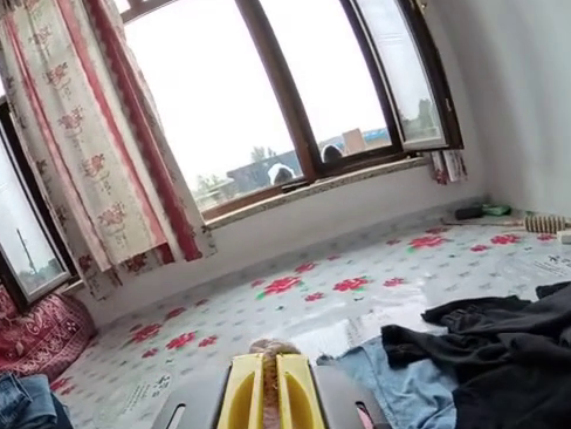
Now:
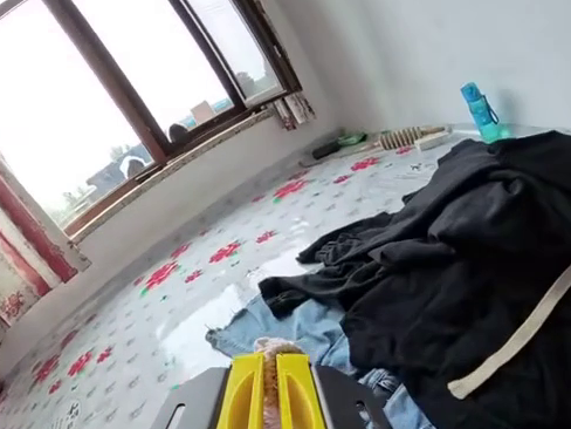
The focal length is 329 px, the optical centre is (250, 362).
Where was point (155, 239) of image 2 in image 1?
[283, 249]
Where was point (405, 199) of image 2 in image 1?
[540, 291]
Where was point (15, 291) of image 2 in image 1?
[142, 251]
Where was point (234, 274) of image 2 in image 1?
[355, 309]
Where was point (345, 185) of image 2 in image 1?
[482, 256]
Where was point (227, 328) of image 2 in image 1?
[339, 359]
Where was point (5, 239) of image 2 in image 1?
[148, 202]
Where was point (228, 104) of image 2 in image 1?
[384, 140]
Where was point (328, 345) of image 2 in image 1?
[435, 408]
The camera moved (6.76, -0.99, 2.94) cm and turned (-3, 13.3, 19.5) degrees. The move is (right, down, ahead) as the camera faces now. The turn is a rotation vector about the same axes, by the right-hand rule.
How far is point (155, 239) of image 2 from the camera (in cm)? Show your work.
In image 1: (283, 249)
Lens distortion: too large to triangulate
Depth ≈ 161.2 cm
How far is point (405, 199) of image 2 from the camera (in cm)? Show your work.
In image 1: (540, 291)
Lens distortion: too large to triangulate
Depth ≈ 74.8 cm
